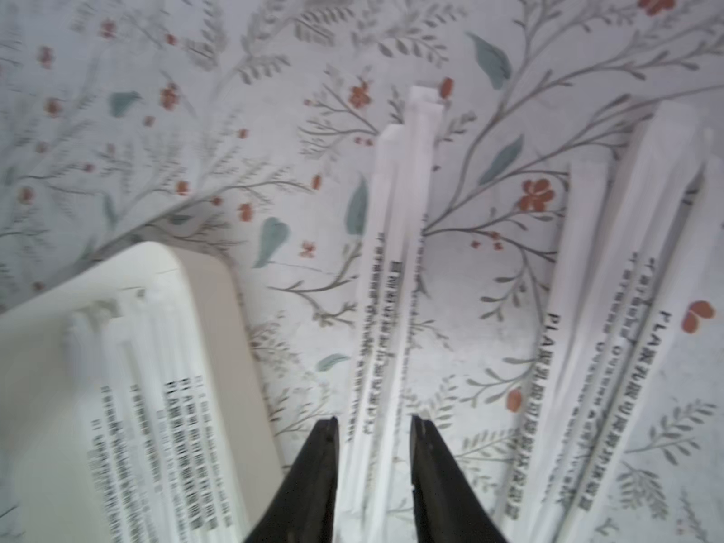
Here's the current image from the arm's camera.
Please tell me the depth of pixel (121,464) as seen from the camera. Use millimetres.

I'd say 236 mm.

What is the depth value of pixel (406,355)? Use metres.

Roughly 0.166 m.

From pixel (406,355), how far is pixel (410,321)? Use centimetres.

1.8 cm

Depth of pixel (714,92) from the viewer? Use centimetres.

12.0 cm from the camera.

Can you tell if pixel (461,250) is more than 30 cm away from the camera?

nope

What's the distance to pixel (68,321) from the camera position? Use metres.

0.249 m or so.

